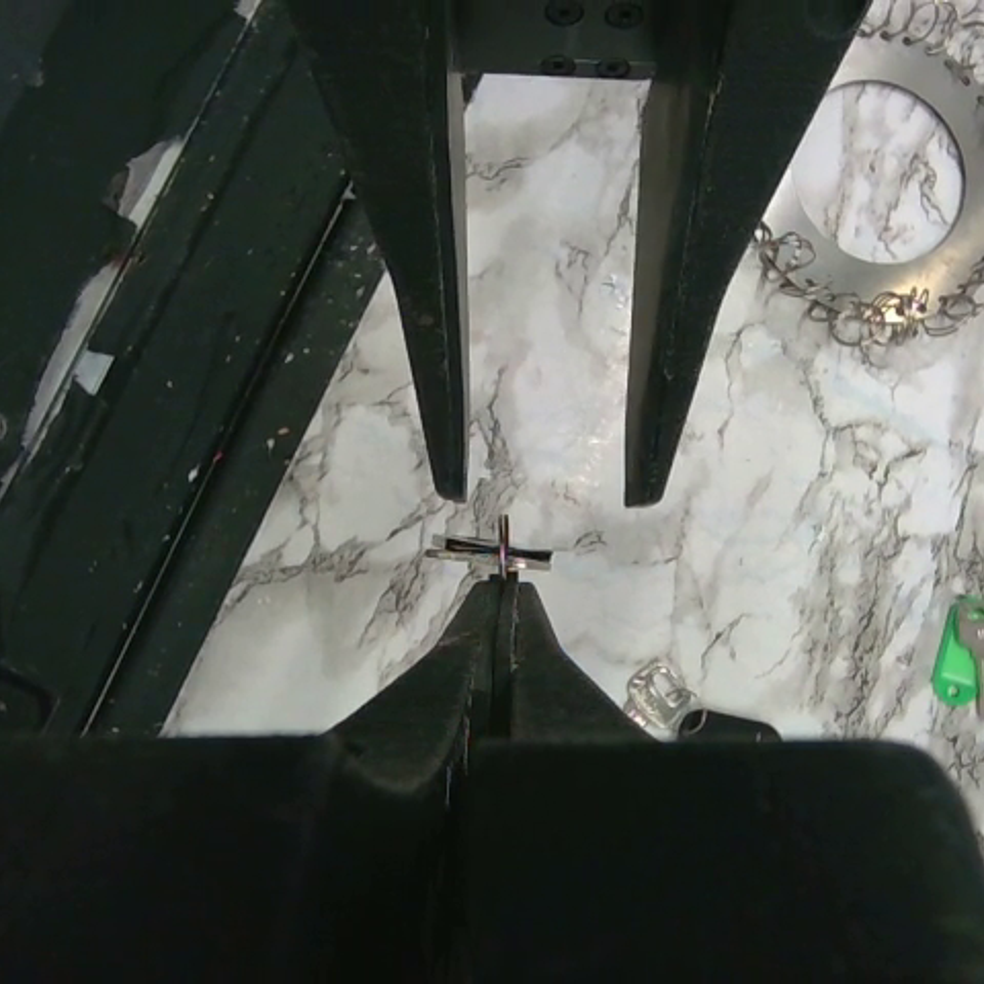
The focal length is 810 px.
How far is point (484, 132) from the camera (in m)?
0.340
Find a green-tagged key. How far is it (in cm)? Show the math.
Location: (976, 626)
Opposite edges: (960, 706), (977, 597)
Span in pixels = √((977 - 960)² + (706 - 597)²) = 110 px
Real span ≈ 4.9 cm
Distance = focal length × real span / span in pixels = 810 × 4.9 / 110 = 36.1 cm
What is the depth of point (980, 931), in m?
0.029
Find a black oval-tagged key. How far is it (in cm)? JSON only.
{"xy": [704, 718], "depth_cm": 33.0}
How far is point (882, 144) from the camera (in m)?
0.368
